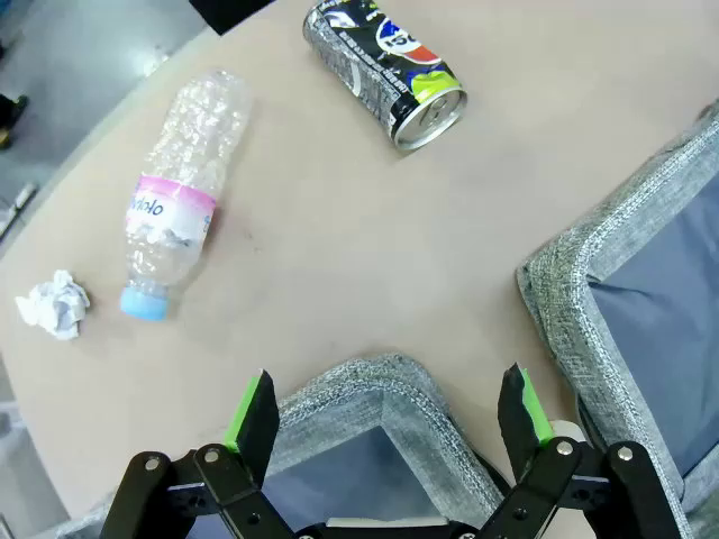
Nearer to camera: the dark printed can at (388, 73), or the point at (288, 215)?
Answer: The dark printed can at (388, 73)
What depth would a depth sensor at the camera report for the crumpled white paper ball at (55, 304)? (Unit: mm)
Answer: 254 mm
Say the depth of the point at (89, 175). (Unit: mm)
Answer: 294 mm
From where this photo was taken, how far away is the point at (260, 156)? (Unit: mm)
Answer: 266 mm
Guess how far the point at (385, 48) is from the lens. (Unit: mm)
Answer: 211 mm
